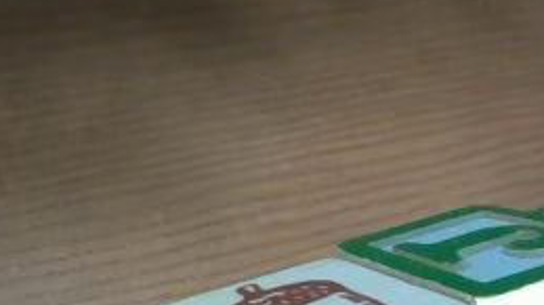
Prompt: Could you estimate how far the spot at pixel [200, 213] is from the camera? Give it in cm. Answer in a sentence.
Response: From the viewpoint of this photo, the spot at pixel [200, 213] is 22.8cm away.

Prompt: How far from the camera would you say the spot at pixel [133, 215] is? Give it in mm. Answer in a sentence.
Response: The spot at pixel [133, 215] lies at roughly 216mm from the camera.

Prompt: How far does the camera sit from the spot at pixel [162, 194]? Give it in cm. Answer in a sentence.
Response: From the viewpoint of this photo, the spot at pixel [162, 194] is 22.2cm away.

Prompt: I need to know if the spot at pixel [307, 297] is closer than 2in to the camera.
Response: No.

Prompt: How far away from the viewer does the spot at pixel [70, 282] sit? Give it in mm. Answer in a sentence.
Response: The spot at pixel [70, 282] lies at roughly 204mm from the camera.

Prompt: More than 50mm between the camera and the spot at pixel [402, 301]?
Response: Yes.

